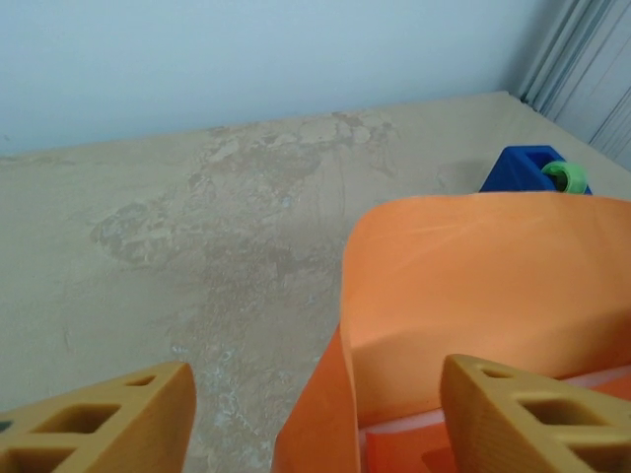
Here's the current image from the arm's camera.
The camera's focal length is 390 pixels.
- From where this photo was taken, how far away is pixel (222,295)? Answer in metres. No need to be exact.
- 0.30 m.
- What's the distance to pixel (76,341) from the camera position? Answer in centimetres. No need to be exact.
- 26 cm.
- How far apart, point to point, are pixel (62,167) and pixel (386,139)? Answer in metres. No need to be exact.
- 0.37 m.
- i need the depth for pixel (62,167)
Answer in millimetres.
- 386 mm.
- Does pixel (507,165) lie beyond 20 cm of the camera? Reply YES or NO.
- YES.
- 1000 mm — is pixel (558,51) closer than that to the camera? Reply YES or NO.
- YES.
